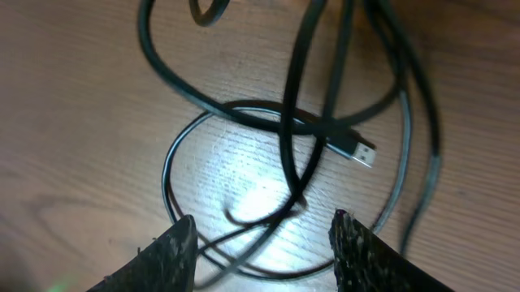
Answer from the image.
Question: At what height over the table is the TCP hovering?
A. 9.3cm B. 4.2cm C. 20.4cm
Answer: A. 9.3cm

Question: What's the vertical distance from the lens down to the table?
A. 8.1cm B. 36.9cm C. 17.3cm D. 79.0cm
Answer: C. 17.3cm

